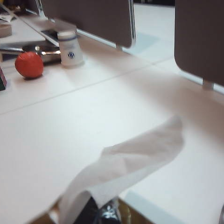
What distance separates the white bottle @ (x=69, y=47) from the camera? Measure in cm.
~64.5 centimetres
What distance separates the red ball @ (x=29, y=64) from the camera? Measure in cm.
~60.0 centimetres
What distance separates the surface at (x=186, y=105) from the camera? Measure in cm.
~42.2 centimetres
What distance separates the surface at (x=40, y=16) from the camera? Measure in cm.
~173.6 centimetres
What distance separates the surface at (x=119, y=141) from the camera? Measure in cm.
~35.7 centimetres
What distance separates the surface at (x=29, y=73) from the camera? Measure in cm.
~61.3 centimetres
